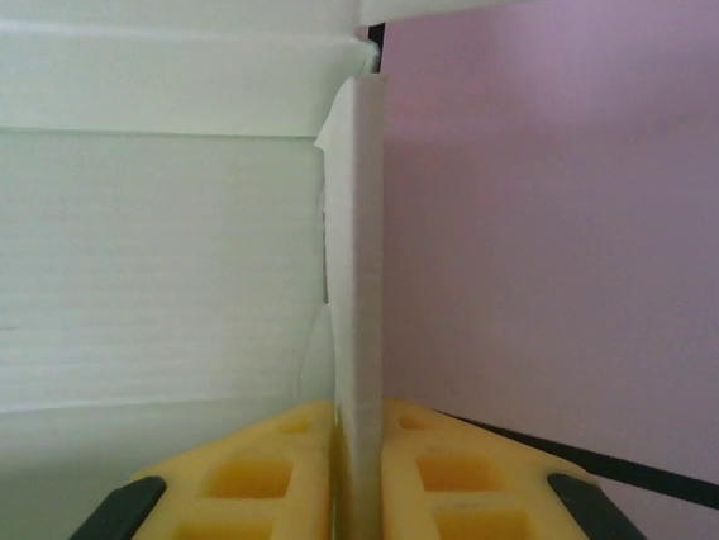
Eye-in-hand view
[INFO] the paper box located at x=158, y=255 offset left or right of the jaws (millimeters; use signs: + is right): -40
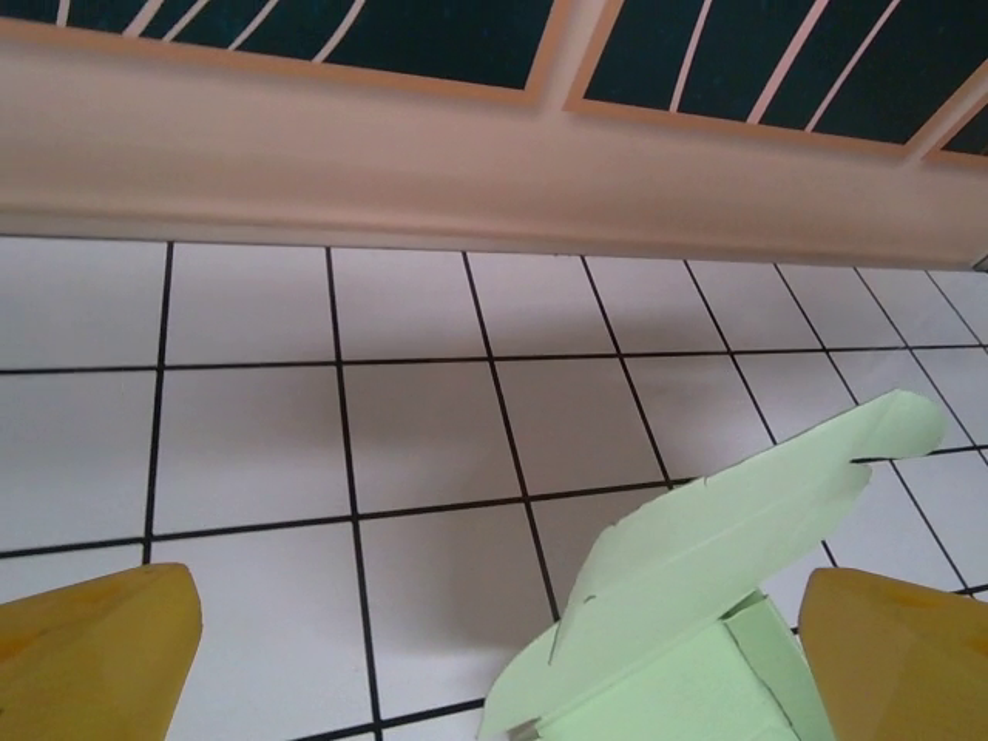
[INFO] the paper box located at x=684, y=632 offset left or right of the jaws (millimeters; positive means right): +99
